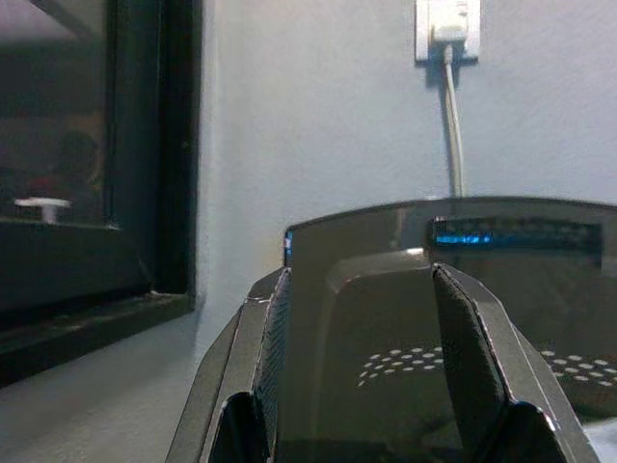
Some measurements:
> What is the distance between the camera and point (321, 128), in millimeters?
It's 555mm away.
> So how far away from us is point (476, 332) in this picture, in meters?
Its depth is about 0.078m.
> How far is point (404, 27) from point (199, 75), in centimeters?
About 28.9cm apart.
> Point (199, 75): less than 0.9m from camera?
Yes.
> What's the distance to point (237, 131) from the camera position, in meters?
Looks like 0.566m.
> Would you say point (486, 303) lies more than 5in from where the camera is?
No.
